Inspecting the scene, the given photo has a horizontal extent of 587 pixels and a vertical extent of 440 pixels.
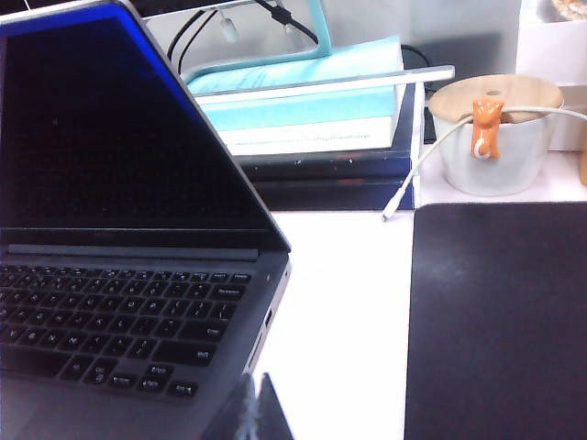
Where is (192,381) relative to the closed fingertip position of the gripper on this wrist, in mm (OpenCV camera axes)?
(-54, 60, 152)

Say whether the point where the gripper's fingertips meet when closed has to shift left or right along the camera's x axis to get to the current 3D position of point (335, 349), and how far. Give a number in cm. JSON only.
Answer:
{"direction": "right", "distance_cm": 3.2}

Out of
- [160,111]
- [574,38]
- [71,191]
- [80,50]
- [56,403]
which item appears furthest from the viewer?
[574,38]

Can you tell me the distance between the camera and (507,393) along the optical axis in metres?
0.22

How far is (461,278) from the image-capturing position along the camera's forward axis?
296mm

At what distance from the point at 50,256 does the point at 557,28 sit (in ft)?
1.62

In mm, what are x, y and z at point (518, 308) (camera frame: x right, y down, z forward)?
(139, 57, 265)

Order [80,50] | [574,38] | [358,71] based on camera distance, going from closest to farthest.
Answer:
[80,50] < [574,38] < [358,71]

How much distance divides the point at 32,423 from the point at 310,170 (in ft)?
0.92

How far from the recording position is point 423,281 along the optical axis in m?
0.30

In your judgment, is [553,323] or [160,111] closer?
[160,111]

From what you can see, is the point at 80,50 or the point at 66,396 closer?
the point at 80,50

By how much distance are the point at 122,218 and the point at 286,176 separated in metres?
0.15

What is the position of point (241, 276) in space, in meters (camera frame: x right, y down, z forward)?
(-0.043, 0.044, 0.317)

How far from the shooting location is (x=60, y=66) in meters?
0.19

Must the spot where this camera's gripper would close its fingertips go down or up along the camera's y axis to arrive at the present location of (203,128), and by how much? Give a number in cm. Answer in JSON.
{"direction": "up", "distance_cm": 8.3}

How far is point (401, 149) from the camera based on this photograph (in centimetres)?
37.6

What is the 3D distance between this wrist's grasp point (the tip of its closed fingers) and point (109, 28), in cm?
14.6

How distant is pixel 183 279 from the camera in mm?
327

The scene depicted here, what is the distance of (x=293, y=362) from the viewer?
26.3cm

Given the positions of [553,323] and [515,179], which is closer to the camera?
[553,323]

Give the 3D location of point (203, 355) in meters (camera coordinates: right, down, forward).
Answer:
(-0.060, 0.086, 0.262)

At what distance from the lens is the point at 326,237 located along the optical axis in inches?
14.36

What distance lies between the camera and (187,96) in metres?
0.19

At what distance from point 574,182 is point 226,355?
0.33 meters

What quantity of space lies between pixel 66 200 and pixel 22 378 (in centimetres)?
12.4

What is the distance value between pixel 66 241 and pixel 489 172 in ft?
1.23
